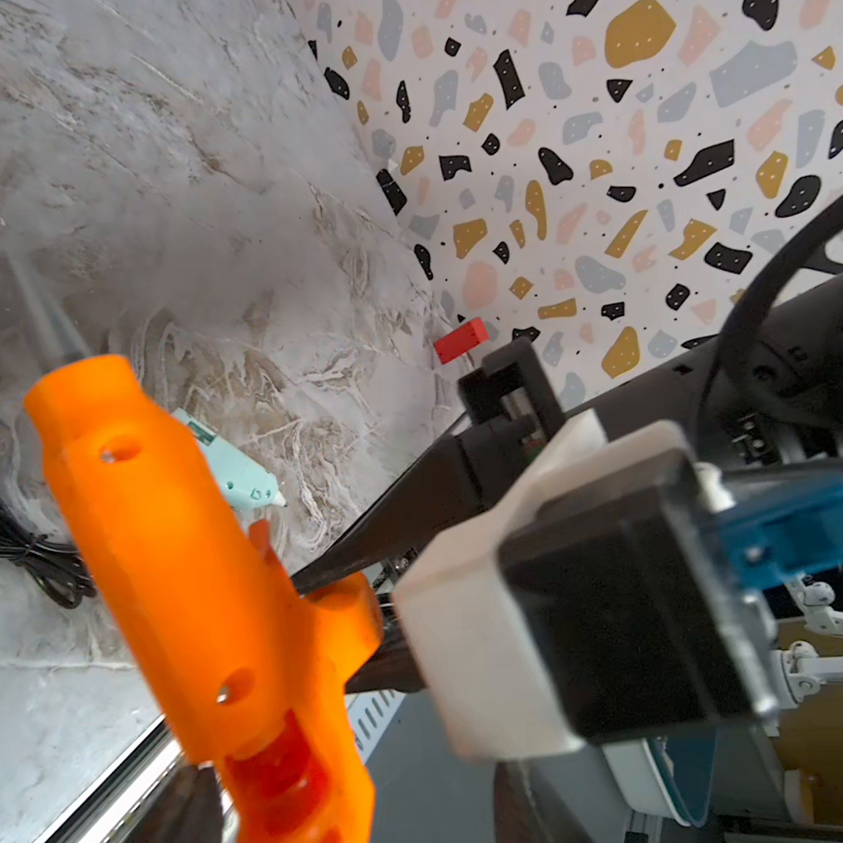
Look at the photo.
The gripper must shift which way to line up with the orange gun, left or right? left
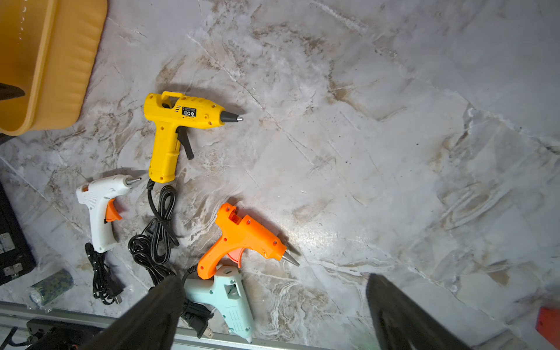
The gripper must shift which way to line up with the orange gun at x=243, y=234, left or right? left
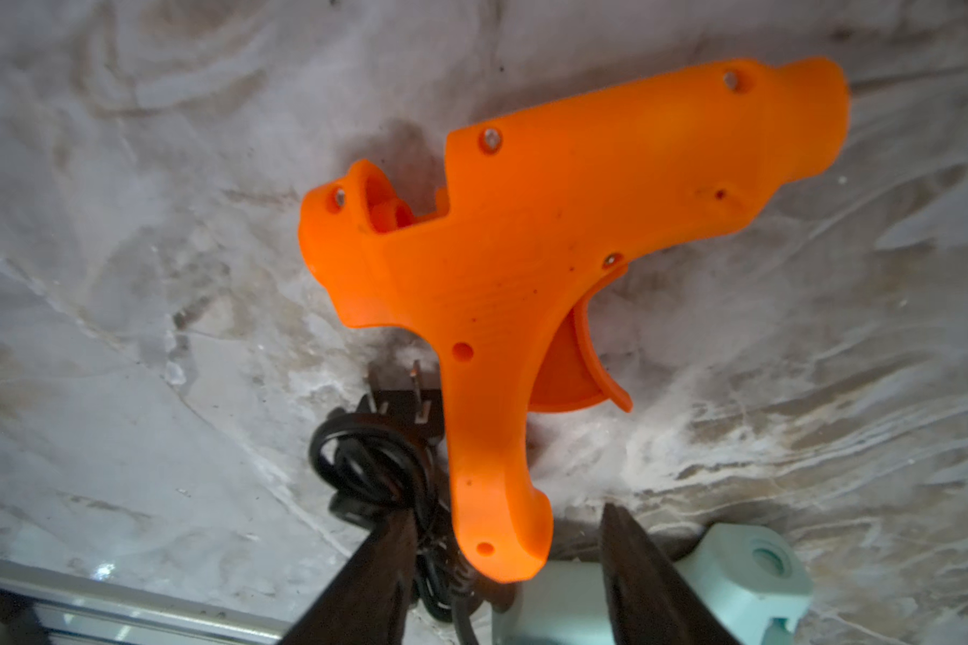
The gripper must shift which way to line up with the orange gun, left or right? right
